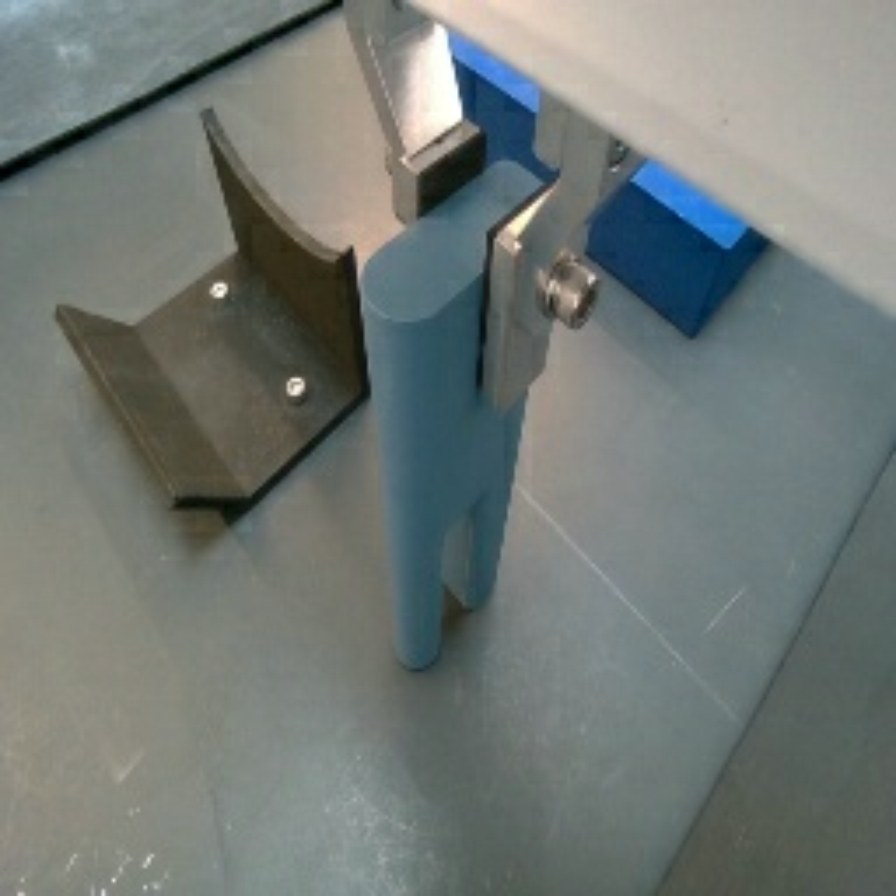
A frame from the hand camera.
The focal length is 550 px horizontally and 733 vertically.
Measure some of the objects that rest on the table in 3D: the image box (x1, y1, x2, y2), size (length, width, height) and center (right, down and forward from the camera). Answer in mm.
1. black metal bracket: [56, 112, 368, 511]; [118, 104, 62]; [-119, -42, 271] mm

